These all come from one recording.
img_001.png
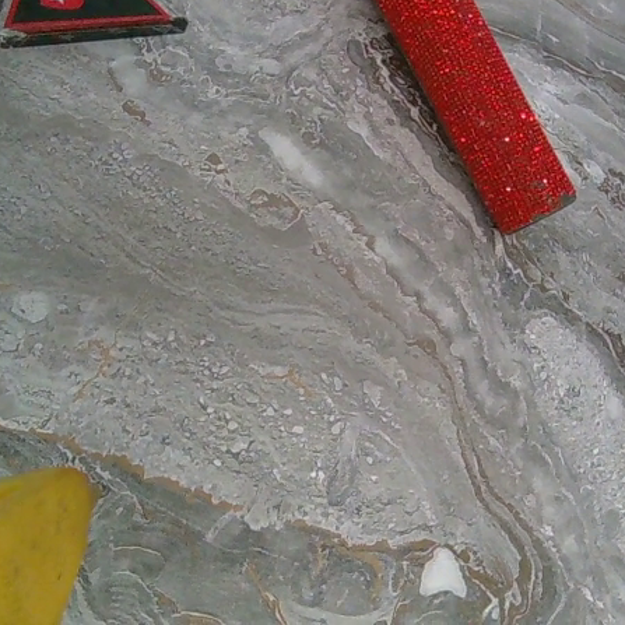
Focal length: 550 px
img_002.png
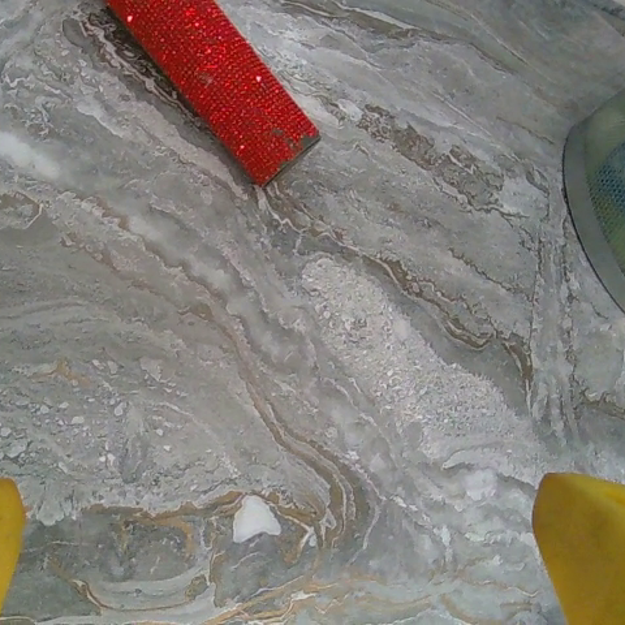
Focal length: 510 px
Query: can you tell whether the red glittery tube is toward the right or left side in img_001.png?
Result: right
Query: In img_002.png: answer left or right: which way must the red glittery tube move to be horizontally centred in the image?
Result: right
